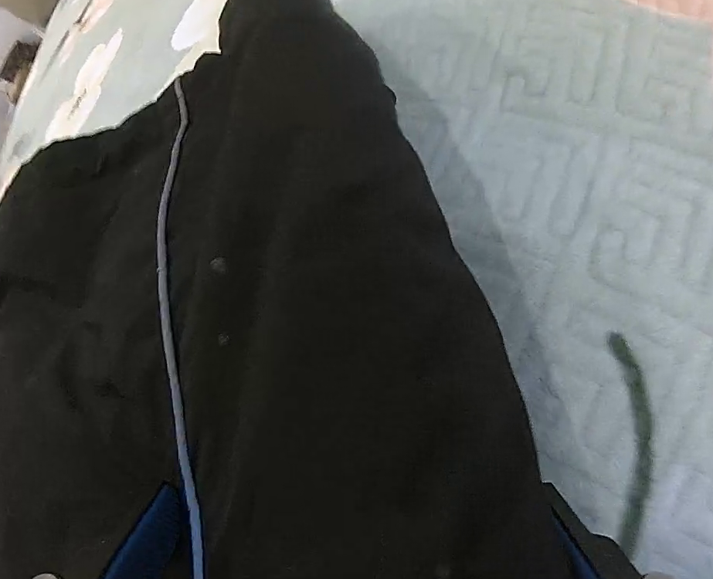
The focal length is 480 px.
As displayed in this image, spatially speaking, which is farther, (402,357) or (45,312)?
(45,312)

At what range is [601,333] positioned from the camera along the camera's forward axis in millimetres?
108

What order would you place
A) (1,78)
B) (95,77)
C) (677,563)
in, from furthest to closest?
1. (1,78)
2. (95,77)
3. (677,563)

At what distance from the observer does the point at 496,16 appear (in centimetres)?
14.9

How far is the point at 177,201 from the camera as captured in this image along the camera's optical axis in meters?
0.155

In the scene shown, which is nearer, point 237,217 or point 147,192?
point 237,217

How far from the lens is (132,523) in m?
0.085

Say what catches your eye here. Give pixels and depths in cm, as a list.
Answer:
- black cloth (278, 386): 10.0 cm
- bedspread (703, 309): 9.3 cm

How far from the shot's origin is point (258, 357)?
10.6 centimetres

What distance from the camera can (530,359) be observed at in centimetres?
11.7

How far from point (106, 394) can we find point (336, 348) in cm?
8.3

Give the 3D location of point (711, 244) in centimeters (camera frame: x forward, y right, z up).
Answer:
(9.5, 8.9, 1.5)

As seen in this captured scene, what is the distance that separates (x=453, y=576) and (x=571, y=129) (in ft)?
0.400

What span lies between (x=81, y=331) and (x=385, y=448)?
0.124 m

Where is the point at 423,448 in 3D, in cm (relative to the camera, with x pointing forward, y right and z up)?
(9.0, 1.3, -3.1)

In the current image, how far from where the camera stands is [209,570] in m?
0.088

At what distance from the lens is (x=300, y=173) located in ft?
0.409

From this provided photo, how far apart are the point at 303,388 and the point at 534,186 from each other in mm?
86
